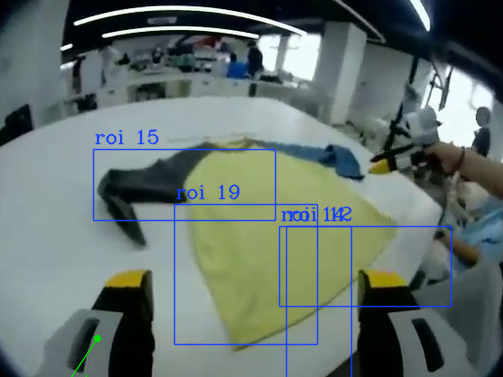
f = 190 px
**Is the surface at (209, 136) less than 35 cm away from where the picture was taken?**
no

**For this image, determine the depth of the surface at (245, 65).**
230.8 cm

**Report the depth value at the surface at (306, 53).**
408.3 cm

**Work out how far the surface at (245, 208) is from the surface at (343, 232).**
17.3 cm

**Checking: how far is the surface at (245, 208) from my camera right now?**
31.6 cm

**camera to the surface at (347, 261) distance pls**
25.2 cm

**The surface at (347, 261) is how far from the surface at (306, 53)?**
548.0 cm

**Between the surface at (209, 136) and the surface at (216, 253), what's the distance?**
38.5 cm

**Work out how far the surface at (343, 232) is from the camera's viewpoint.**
30.3 cm

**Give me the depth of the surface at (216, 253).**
24.0 cm

